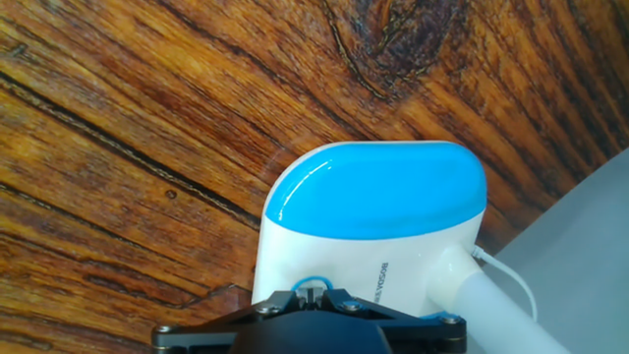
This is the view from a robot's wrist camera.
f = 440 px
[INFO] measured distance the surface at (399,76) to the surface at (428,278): 13.3cm
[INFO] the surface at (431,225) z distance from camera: 27.7cm
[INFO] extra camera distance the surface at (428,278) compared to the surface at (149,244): 4.8cm
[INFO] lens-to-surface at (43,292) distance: 23.2cm
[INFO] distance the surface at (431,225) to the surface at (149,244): 16.7cm
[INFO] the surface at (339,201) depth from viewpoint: 24.8cm
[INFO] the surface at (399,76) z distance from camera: 25.8cm
